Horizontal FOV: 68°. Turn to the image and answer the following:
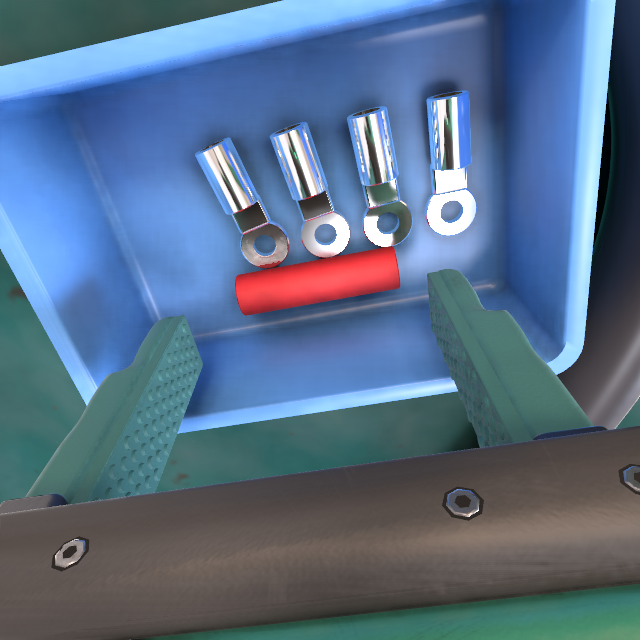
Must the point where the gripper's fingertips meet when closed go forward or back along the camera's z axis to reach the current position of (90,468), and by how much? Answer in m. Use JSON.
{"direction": "back", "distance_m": 0.058}

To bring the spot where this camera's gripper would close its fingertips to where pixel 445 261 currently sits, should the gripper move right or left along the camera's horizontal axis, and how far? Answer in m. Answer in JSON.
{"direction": "right", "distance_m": 0.052}

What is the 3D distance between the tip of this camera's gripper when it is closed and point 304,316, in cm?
4.3

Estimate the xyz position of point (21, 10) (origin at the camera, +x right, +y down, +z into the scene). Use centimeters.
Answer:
(-9.3, -9.6, 14.7)

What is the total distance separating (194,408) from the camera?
0.520 ft

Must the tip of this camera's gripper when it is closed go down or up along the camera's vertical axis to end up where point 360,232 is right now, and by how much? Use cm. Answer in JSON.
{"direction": "up", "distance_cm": 3.3}

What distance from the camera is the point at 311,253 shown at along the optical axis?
0.178m

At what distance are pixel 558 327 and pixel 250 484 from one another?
0.114m

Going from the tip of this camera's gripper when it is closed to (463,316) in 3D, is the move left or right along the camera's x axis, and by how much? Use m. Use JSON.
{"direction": "right", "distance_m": 0.039}

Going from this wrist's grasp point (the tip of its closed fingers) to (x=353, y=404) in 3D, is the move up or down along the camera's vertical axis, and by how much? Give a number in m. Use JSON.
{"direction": "down", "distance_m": 0.027}

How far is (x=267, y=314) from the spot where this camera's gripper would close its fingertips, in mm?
46

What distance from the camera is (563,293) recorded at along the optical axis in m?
0.135

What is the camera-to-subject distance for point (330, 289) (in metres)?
0.172

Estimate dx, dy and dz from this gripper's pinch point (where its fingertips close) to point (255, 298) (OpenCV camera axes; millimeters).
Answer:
(-20, -8, 21)

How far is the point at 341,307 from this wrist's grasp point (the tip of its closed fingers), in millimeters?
43

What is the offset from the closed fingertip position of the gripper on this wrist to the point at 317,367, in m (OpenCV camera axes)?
(0.003, 0.016, 0.013)

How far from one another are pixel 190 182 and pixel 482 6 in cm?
10.9

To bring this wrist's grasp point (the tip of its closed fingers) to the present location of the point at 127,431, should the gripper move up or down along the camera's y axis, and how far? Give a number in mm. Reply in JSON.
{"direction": "down", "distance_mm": 25}

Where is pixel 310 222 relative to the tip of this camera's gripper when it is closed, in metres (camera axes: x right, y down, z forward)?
(0.000, -0.036, 0.019)
